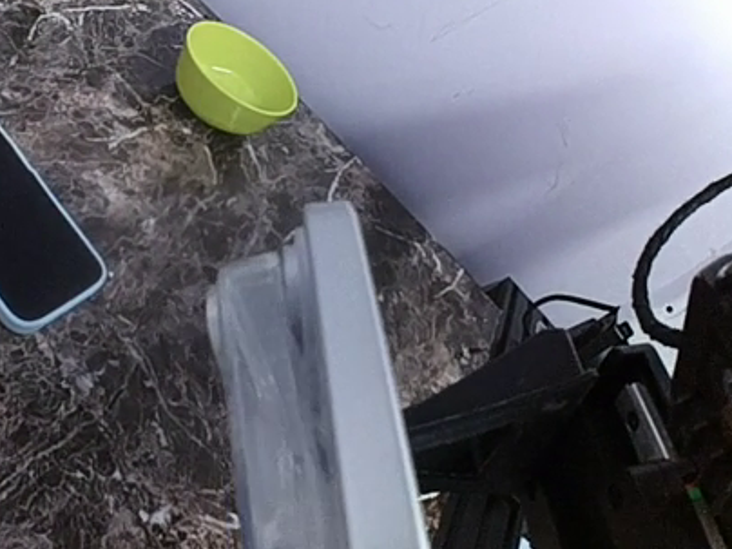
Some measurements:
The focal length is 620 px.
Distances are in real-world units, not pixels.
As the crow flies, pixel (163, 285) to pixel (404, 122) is 41.2 centimeters.
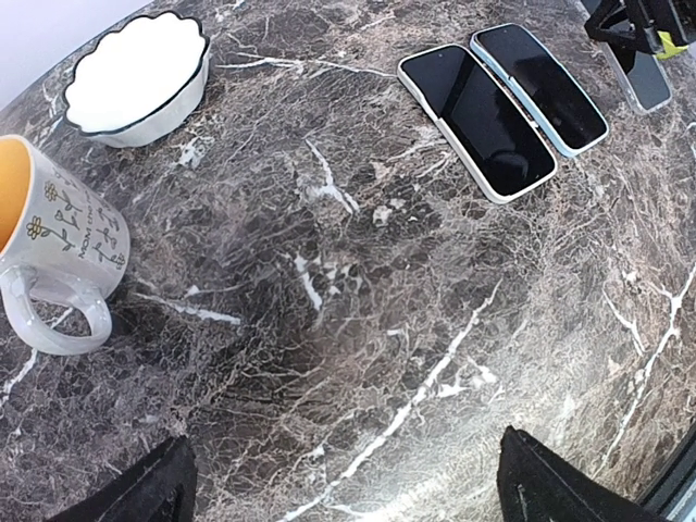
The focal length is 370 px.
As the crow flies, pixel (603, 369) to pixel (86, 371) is 40.2 centimeters.
